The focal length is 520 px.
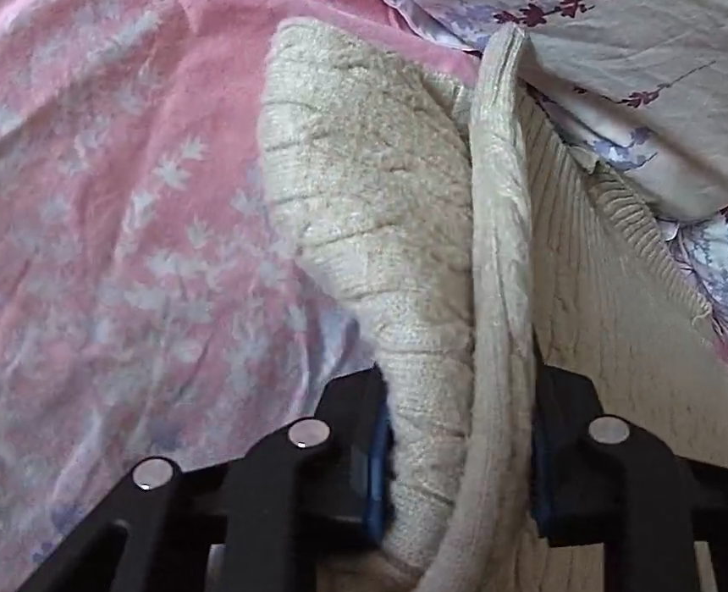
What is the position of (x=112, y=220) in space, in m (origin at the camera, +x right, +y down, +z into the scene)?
(-0.055, -0.014, 0.103)

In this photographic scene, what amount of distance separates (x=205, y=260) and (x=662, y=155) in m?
0.197

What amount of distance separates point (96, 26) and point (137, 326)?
71mm

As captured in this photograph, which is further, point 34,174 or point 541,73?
point 541,73

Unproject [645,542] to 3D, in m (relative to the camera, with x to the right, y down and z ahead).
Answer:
(0.034, 0.034, 0.056)

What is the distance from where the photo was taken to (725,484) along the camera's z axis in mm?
67

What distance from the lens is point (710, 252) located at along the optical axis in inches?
11.37

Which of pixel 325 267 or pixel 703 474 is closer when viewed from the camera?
pixel 703 474

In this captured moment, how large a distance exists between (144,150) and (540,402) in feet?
0.329

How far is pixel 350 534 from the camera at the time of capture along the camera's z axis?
0.076 m

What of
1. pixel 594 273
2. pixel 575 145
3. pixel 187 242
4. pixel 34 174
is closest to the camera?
pixel 34 174

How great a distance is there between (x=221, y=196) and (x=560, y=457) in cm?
9.3

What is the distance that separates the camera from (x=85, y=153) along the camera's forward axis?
10.0cm

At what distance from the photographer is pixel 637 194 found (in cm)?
23.1

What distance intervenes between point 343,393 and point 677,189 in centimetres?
20.9

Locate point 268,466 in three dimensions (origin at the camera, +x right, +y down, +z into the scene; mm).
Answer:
(-16, 27, 79)

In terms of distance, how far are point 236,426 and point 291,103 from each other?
0.073m

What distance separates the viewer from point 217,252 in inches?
4.67

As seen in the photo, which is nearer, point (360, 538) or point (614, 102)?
point (360, 538)

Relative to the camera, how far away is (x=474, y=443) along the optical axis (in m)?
0.089

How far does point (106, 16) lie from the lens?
10.4 cm

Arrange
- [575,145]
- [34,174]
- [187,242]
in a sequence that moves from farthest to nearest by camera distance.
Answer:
[575,145] > [187,242] > [34,174]

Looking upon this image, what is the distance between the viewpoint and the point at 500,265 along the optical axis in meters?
0.106
